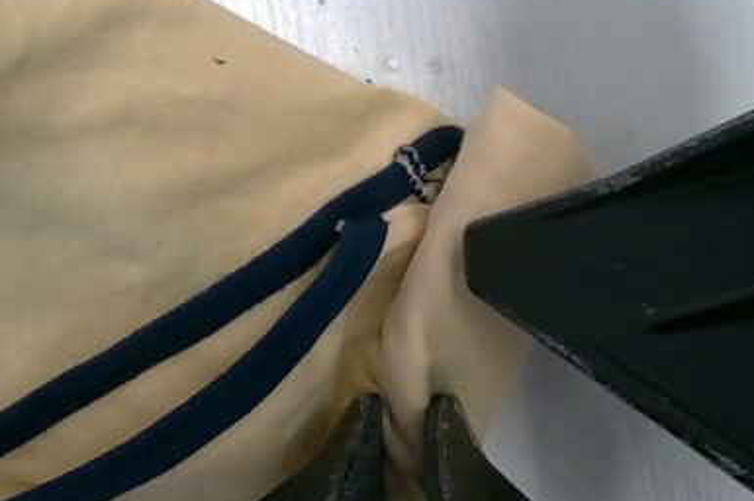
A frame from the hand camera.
TCP lateral offset to the underwear at (108, 253): 53 millimeters left.
the underwear at (108, 253) forward offset from the gripper tips along the gripper's pointing direction: 14 millimeters.
